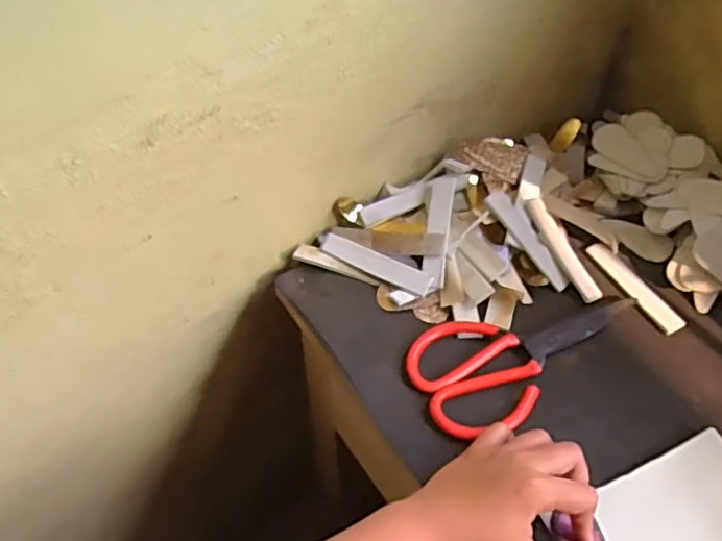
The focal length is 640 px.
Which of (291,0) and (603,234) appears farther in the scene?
(603,234)

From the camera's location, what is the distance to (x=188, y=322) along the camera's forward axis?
0.571m

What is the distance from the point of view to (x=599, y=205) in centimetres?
62.7

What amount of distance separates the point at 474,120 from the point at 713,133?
0.803ft

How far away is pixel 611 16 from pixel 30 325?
0.599 metres

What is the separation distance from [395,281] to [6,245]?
29.6 cm

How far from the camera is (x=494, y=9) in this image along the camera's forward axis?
0.543 meters

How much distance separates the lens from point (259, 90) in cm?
45.6

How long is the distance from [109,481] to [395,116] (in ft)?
1.543

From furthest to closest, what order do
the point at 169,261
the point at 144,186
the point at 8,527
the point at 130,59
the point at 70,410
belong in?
the point at 8,527, the point at 70,410, the point at 169,261, the point at 144,186, the point at 130,59

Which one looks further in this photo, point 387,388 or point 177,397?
point 177,397

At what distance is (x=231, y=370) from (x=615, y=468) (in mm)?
371

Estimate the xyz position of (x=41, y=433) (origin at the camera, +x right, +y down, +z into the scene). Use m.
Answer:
(-0.283, 0.144, 0.572)

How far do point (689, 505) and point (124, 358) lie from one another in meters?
0.456

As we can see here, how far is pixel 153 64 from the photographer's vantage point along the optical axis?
39.9 cm

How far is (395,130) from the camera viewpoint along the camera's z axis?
22.33 inches

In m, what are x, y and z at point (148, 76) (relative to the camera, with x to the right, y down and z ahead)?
(-0.133, -0.122, 0.402)

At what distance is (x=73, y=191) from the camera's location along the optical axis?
0.426m

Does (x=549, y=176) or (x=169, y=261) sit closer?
(x=169, y=261)

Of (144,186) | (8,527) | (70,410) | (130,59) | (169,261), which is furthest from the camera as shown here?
(8,527)

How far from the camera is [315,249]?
0.581 m

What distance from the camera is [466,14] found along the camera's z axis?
20.66 inches

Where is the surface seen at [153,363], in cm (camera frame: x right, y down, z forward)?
(-18.6, 8.4, 57.9)
